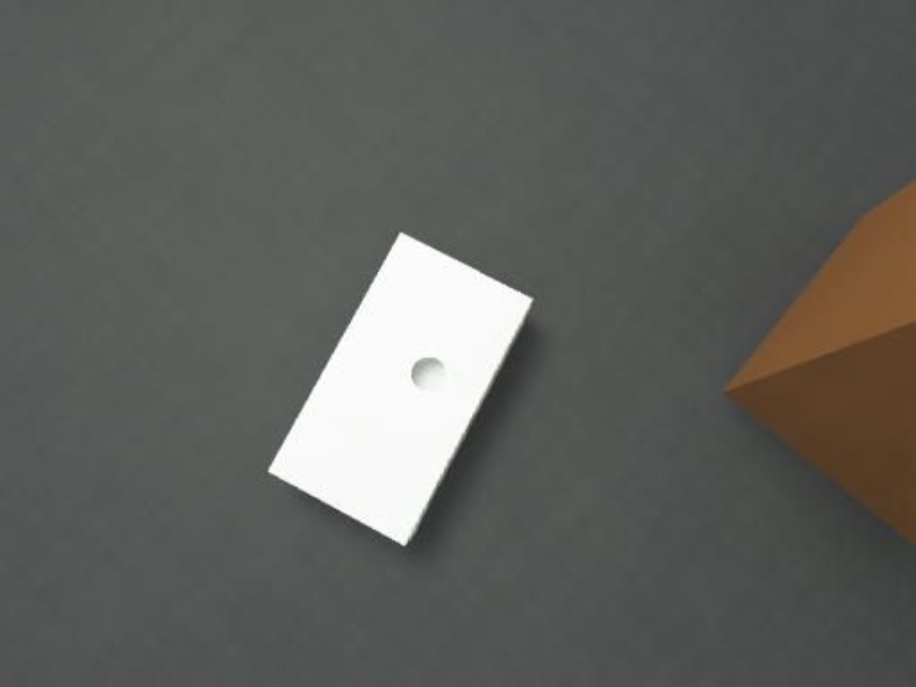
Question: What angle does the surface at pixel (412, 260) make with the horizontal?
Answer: 0 degrees

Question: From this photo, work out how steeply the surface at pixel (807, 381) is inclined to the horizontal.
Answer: 90 degrees

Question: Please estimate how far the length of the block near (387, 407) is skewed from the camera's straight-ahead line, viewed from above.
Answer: 32 degrees

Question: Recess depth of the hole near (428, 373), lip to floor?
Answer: 1cm

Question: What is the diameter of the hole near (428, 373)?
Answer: 1cm

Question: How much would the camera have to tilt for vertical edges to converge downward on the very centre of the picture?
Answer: 10 degrees

